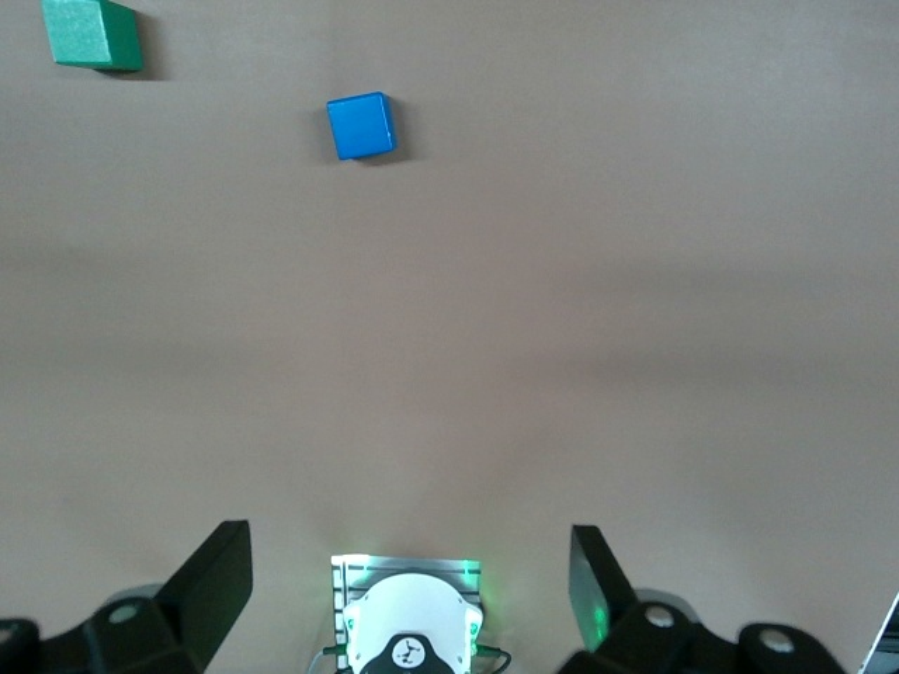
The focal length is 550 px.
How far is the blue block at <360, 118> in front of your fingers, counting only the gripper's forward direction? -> approx. 34 centimetres
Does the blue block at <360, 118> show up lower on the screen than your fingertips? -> no
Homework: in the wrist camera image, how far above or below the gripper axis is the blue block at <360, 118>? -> up 21 centimetres
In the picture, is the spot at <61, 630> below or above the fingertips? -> below
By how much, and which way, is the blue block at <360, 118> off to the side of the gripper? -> left 7 centimetres
